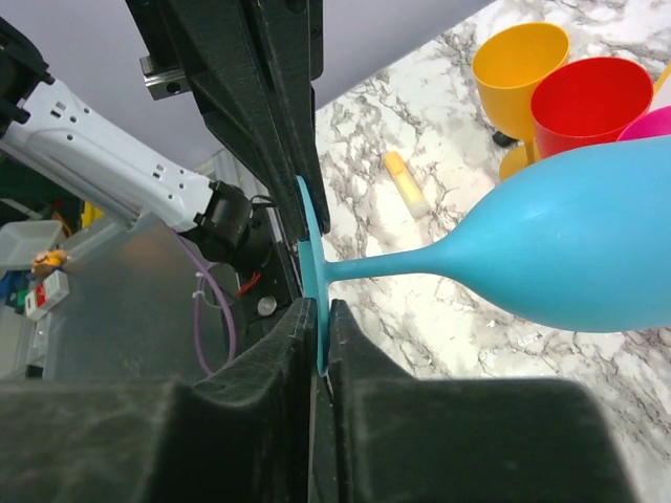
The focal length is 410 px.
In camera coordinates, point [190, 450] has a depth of 4 centimetres.
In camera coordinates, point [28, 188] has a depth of 215 centimetres.
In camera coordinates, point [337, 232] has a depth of 58 centimetres.
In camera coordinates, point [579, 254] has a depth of 14 centimetres.
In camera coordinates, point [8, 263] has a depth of 203 centimetres.
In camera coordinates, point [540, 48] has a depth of 39 centimetres.
